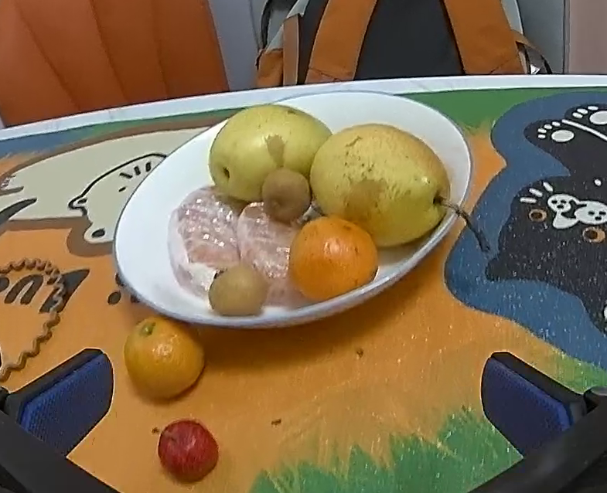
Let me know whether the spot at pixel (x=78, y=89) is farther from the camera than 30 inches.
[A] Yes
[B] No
[A] Yes
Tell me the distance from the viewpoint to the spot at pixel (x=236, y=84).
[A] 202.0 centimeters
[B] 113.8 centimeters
[B] 113.8 centimeters
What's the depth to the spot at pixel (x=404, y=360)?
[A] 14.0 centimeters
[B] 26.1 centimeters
[B] 26.1 centimeters
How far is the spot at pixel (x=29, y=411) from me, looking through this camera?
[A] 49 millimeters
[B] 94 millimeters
[B] 94 millimeters
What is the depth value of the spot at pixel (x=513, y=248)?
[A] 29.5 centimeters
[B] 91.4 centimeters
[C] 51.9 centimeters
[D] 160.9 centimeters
[A] 29.5 centimeters
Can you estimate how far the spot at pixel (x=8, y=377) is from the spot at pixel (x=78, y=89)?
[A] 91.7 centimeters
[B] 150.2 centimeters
[A] 91.7 centimeters
